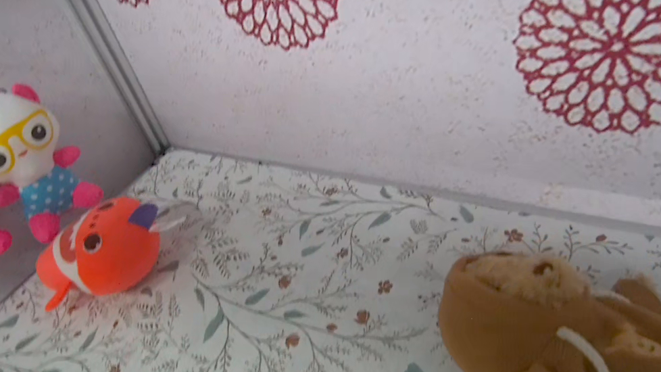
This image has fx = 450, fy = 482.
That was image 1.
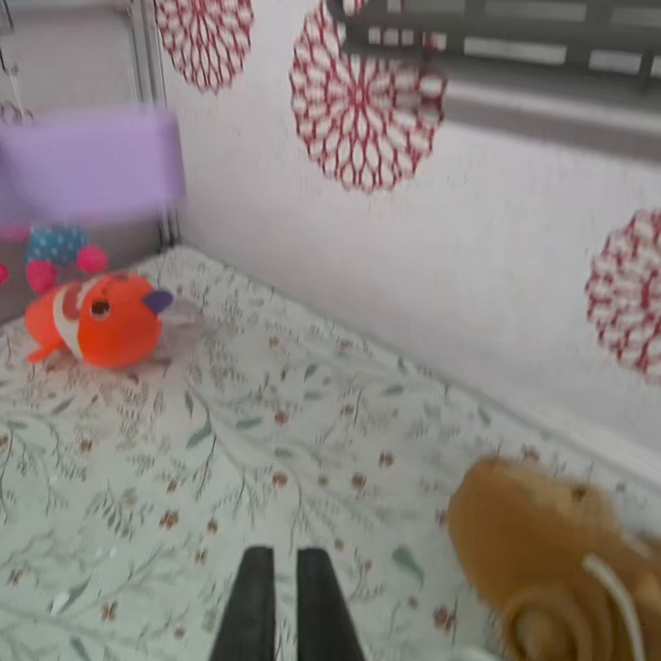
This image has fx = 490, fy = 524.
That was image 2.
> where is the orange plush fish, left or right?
left
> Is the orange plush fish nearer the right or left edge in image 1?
left
